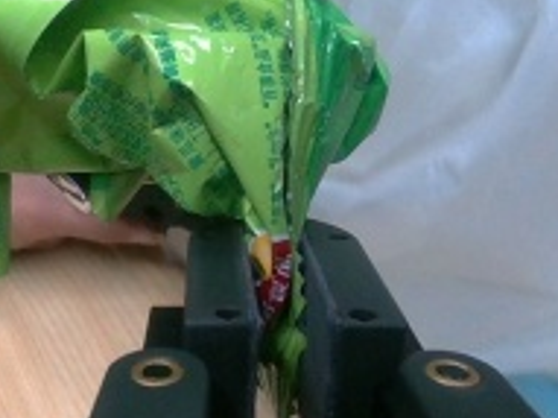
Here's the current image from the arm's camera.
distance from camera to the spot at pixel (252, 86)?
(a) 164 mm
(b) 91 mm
b

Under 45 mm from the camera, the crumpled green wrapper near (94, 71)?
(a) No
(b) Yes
a

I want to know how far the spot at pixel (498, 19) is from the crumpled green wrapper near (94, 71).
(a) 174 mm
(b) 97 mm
b

